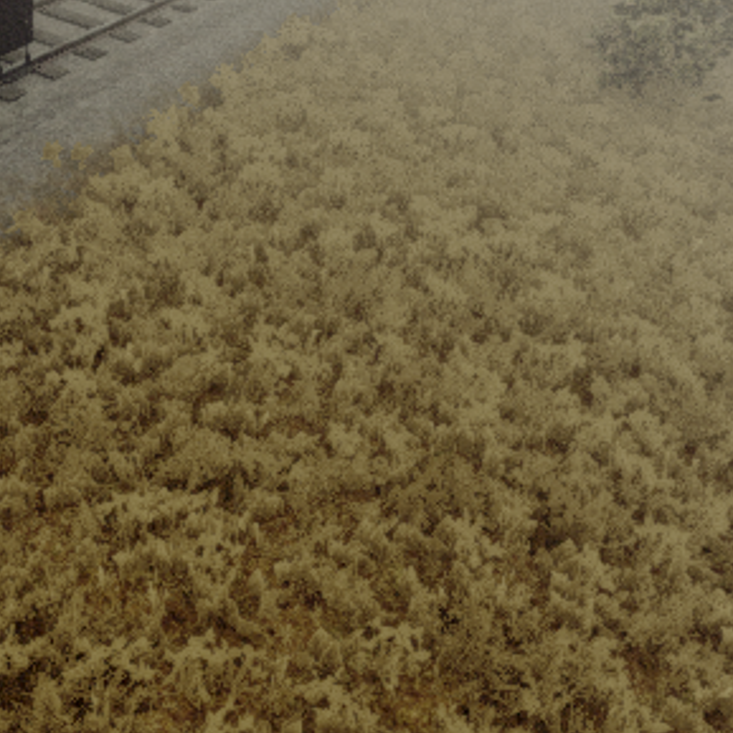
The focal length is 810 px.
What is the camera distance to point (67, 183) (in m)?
10.5

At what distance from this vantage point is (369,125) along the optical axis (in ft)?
45.7

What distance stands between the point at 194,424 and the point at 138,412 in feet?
1.95

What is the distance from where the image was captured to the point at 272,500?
7.86 m

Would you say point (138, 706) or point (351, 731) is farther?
point (351, 731)

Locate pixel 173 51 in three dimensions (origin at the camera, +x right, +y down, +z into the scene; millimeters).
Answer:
(-3535, -5752, 13801)

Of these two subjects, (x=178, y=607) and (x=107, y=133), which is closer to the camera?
(x=178, y=607)

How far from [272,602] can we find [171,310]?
342cm

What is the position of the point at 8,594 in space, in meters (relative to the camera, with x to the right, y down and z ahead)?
(-2.92, 1.79, 6.80)

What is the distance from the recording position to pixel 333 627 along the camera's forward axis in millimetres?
7510

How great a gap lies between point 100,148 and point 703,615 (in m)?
9.11

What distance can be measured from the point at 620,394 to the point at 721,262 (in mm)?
4035

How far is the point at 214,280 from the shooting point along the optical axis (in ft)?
32.3

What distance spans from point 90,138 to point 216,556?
6.89 metres

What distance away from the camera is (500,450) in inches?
347

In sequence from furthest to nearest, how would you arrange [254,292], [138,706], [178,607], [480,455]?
[254,292]
[480,455]
[178,607]
[138,706]

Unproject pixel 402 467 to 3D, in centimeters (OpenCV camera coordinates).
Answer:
(30, 91, 843)

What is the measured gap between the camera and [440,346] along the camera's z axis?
10349 mm

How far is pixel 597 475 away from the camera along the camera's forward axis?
910 cm

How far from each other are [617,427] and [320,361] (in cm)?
350

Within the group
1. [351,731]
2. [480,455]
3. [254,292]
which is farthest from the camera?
[254,292]

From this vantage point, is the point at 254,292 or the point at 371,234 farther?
the point at 371,234

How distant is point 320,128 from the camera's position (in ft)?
43.8
